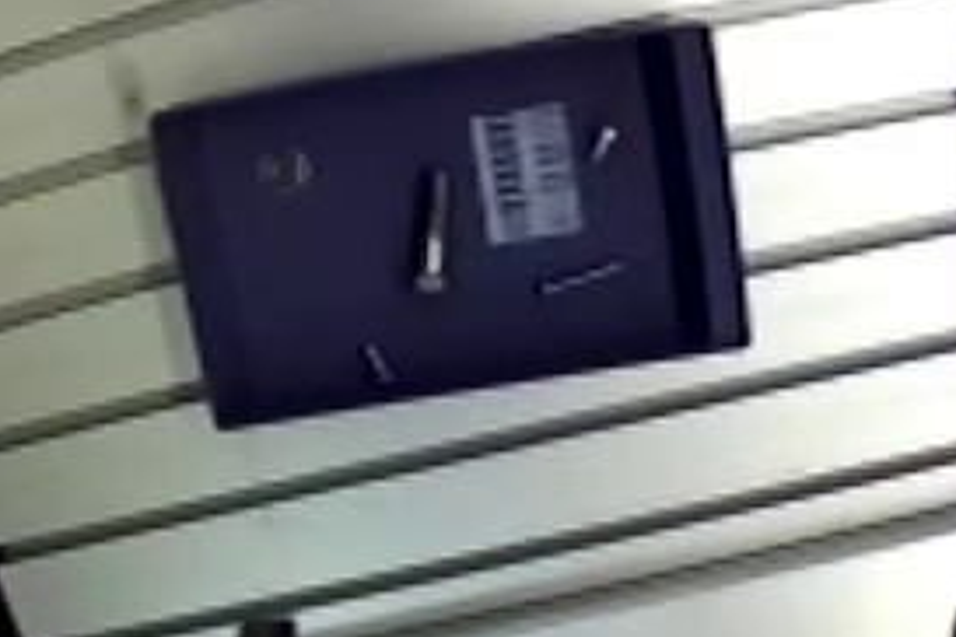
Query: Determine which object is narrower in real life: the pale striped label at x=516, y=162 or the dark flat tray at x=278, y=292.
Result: The pale striped label.
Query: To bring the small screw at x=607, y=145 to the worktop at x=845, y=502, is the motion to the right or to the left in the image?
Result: Right.
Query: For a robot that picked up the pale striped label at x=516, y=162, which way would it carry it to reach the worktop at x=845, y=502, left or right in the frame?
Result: Right.
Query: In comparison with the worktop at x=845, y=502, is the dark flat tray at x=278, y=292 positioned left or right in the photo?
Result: Left.
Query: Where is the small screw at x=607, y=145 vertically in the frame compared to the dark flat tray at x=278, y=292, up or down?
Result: Up.
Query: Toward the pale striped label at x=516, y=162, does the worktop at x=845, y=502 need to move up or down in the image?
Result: Up.
